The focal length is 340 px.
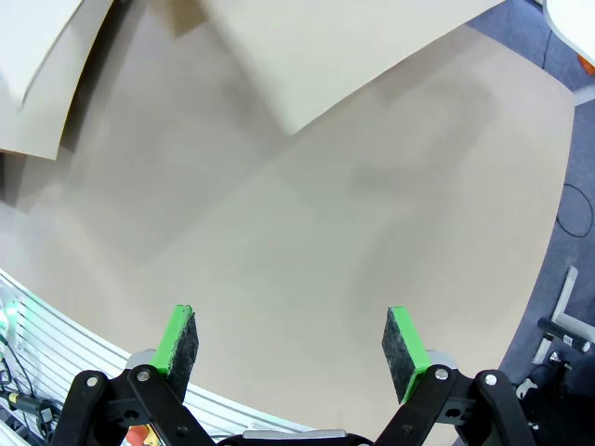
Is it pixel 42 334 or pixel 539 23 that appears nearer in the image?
pixel 42 334

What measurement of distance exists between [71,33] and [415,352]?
1.695 feet

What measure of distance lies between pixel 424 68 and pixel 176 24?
0.338m

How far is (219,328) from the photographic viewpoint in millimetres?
407

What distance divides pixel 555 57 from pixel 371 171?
159.4cm

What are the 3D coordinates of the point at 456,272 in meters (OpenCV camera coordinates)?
(0.199, 0.054, 0.388)

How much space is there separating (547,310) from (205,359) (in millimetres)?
1568

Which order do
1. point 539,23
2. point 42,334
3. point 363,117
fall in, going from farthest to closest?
point 539,23, point 42,334, point 363,117

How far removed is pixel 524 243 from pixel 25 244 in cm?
75.1

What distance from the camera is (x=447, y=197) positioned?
0.383 metres

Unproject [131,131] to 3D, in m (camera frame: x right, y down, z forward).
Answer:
(-0.219, -0.129, 0.394)

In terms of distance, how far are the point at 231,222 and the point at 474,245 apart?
0.994ft

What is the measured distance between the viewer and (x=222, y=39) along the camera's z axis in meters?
0.383

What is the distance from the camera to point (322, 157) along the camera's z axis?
0.387 m

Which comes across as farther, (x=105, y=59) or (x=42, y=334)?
(x=42, y=334)

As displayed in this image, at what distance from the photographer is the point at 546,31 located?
1.130 m

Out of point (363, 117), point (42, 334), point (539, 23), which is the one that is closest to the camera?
point (363, 117)

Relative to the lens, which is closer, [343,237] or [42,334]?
[343,237]

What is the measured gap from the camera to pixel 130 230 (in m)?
0.403

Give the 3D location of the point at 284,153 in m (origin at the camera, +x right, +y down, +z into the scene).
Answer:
(-0.017, -0.089, 0.389)

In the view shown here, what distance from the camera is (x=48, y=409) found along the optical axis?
0.568m

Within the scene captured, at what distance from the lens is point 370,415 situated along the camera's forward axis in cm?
40.5

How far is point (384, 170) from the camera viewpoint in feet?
1.263
